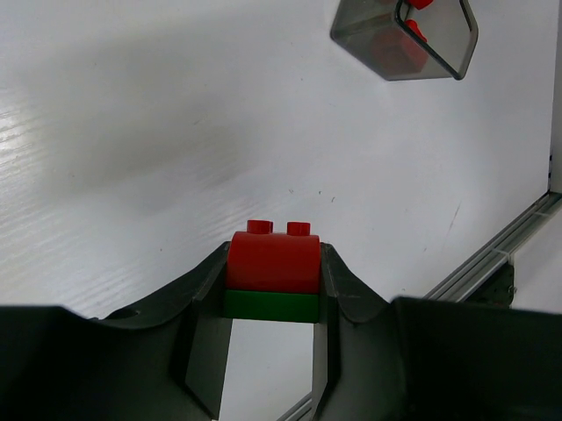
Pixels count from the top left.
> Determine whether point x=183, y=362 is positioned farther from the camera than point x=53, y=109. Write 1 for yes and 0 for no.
0
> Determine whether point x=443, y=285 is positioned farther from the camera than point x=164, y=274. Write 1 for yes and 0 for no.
1
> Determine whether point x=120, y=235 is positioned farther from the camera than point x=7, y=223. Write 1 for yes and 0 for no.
1
